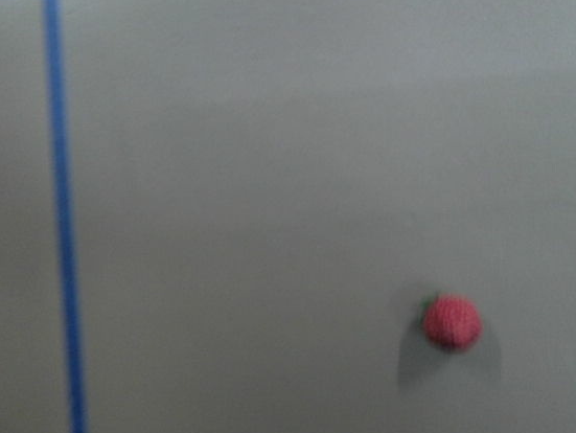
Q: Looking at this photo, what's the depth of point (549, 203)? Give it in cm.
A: About 28.1 centimeters
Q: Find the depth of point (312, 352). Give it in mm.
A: About 287 millimeters
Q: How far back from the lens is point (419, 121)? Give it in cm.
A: About 28.6 centimeters
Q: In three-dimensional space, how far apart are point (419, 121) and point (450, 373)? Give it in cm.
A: About 14.9 centimeters
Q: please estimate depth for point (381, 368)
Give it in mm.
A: About 285 millimeters
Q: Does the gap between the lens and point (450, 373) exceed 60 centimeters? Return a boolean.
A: False
